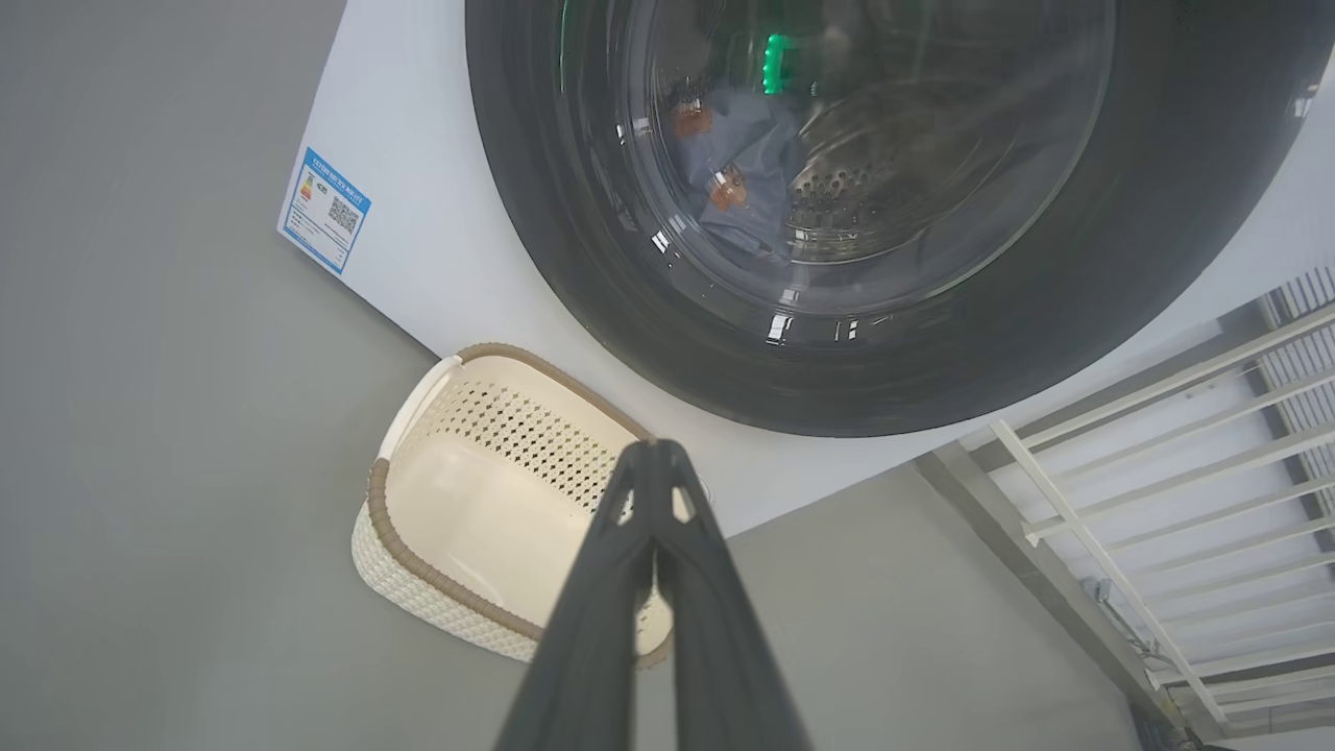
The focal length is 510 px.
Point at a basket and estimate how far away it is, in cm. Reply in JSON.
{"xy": [507, 439], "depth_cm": 53.7}
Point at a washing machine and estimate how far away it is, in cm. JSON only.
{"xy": [869, 201], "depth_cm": 39.8}
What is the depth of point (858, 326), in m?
0.38
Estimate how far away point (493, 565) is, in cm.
49.1
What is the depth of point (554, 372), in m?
0.48
